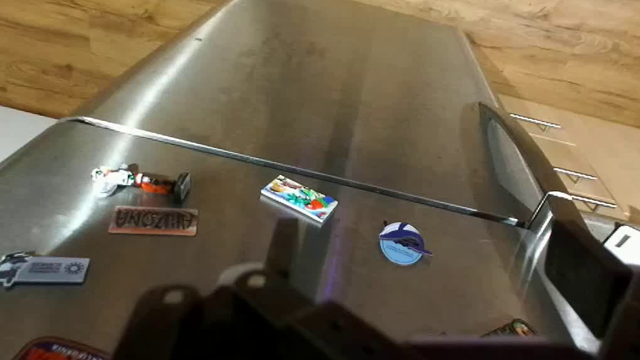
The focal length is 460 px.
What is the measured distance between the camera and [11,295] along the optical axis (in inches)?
15.70

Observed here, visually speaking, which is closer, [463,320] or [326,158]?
[463,320]

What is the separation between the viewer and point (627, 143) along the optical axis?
4.568 ft

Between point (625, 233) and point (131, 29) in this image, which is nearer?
point (625, 233)

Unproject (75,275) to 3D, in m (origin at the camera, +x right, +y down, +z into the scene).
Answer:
(-0.219, 0.086, 0.423)

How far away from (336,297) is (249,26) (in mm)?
806

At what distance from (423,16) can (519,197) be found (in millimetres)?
940

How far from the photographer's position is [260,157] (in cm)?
63.9

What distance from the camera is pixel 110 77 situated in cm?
182.8

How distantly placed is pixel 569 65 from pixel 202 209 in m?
1.361

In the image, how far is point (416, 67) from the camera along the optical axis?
1.085 meters

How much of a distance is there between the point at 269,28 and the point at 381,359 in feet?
3.595

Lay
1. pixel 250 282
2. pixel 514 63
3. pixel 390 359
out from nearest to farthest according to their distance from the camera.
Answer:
pixel 390 359 → pixel 250 282 → pixel 514 63

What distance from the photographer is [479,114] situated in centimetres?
92.0

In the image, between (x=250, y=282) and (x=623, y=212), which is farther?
(x=623, y=212)

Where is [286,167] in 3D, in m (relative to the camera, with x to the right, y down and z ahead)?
(-0.046, -0.017, 0.629)

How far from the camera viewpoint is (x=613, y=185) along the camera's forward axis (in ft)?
3.737

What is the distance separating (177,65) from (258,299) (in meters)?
0.793

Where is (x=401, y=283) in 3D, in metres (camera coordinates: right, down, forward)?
(0.088, 0.112, 0.497)

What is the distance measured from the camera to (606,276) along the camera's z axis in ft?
0.405

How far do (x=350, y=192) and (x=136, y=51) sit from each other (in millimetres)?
1410

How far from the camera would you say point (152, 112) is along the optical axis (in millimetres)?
681

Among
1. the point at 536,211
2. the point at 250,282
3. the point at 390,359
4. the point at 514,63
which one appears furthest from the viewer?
the point at 514,63
